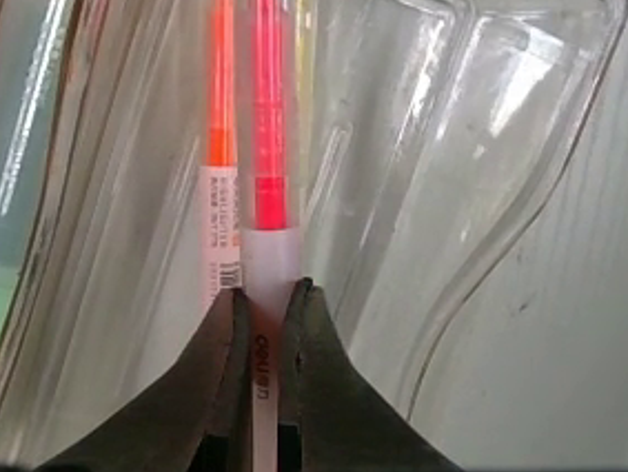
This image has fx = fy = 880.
Q: distance from camera to the spot at (132, 335)?
A: 21.1 cm.
Q: Check if the spot at (187, 357) is closer to camera than the spot at (606, 227). Return a boolean.
A: True
Q: Estimate the camera's range to the spot at (458, 85).
A: 20.3 cm.
